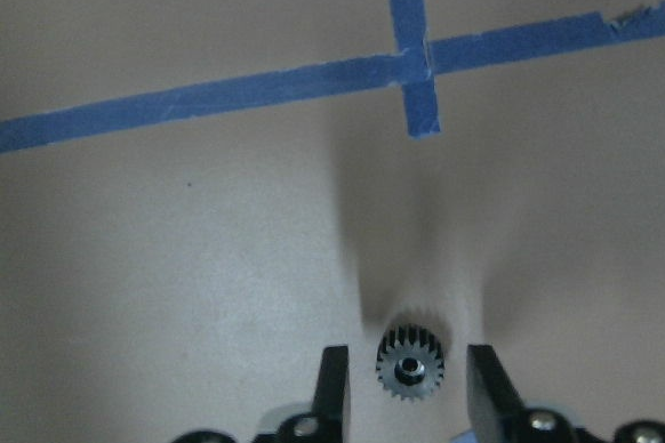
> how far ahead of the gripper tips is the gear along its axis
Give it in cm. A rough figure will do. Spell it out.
one centimetre
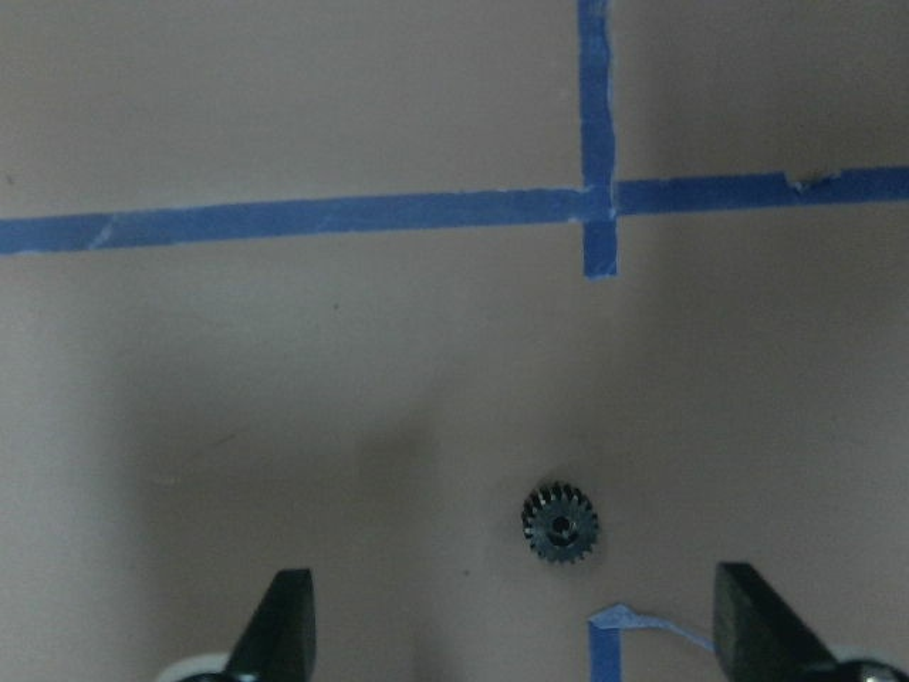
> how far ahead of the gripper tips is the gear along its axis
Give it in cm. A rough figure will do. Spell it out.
four centimetres
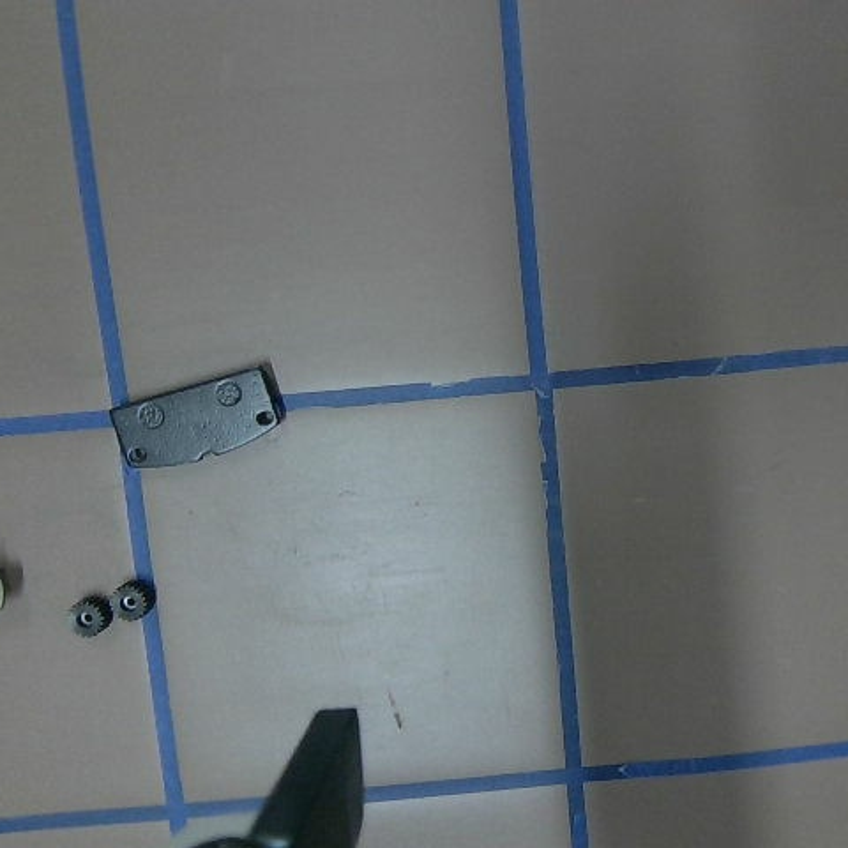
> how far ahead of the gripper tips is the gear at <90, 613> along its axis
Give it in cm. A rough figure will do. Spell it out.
thirty centimetres
